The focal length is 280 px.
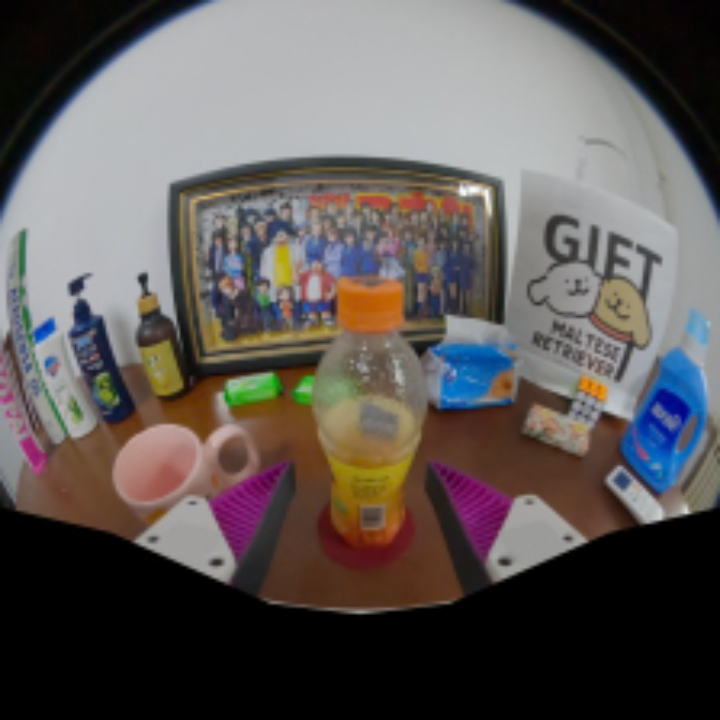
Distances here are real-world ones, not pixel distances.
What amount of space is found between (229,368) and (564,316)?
55.6 centimetres

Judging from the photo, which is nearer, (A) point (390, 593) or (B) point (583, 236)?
(A) point (390, 593)

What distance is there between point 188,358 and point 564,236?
64.3 centimetres

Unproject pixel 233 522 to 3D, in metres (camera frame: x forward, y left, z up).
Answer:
(0.084, 0.048, -0.062)

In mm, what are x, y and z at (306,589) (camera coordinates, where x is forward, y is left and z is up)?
(167, 45, -191)

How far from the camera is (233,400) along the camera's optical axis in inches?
14.97

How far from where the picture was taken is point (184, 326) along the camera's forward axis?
0.40 m

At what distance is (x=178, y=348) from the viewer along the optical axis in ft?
1.24

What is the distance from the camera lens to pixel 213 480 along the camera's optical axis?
0.637 ft

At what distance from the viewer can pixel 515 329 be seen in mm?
420

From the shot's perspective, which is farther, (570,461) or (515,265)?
(515,265)

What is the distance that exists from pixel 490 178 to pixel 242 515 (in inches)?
23.31

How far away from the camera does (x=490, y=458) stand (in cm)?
29.3

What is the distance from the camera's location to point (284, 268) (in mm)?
429

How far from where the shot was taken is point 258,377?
408 mm

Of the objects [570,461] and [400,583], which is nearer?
[400,583]

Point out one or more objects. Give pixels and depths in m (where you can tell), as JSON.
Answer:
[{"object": "blue bottle", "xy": [670, 419]}, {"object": "pink cup", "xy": [162, 470], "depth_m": 0.196}, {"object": "clear plastic bottle", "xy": [368, 425]}, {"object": "small red coaster", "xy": [364, 557], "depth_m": 0.198}, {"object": "blue pack", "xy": [477, 371], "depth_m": 0.359}, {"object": "brown wooden table", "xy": [130, 531]}]

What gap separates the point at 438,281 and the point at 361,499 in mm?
423
